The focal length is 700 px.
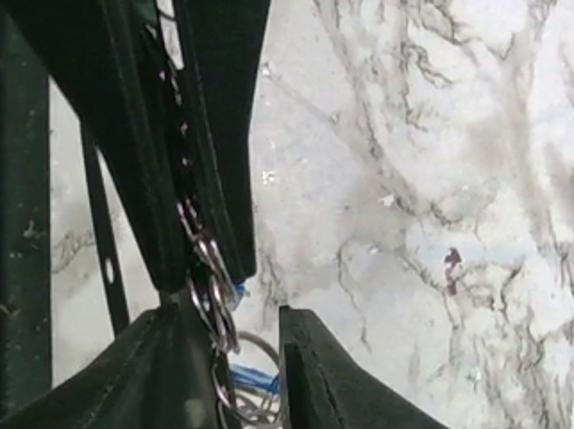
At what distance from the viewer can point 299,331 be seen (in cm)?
12.3

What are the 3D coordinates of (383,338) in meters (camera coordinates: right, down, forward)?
(0.049, 0.064, 0.363)

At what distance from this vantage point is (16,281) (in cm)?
34.4

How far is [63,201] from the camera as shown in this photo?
1.145 feet

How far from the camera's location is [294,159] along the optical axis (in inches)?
14.66

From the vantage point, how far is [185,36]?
0.361 ft

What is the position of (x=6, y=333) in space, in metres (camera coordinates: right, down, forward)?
(-0.139, 0.059, 0.339)

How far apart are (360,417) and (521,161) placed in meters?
0.33

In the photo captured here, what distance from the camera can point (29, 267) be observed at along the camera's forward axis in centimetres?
34.6

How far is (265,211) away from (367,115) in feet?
0.25

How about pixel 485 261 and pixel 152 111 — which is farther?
pixel 485 261

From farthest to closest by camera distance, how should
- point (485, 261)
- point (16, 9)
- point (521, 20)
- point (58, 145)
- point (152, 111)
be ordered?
point (521, 20) > point (485, 261) > point (58, 145) > point (152, 111) > point (16, 9)

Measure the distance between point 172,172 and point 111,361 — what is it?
0.04m

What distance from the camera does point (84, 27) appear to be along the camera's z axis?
0.338 ft

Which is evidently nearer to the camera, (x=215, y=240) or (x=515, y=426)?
(x=215, y=240)

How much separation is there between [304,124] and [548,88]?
0.14 m

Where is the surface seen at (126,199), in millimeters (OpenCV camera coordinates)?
(-30, -3, 129)

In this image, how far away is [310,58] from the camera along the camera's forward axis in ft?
1.26

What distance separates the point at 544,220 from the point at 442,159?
0.07 metres

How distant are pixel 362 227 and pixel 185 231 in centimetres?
24.1

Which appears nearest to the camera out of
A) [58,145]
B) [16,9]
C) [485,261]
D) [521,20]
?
[16,9]

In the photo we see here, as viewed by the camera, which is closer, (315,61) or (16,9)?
(16,9)

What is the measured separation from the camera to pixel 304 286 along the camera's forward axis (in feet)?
1.19
